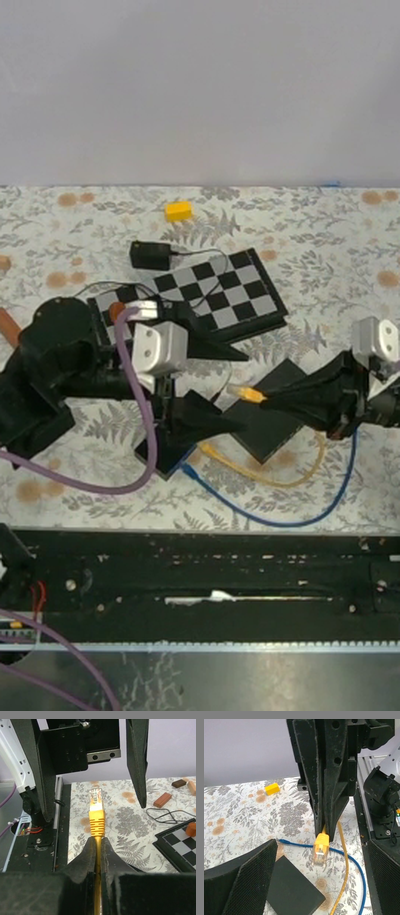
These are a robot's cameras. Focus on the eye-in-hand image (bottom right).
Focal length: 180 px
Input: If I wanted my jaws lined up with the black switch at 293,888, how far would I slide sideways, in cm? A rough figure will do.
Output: About 8 cm left, I think.
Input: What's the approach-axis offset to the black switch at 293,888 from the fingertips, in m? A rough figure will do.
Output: 0.06 m forward.
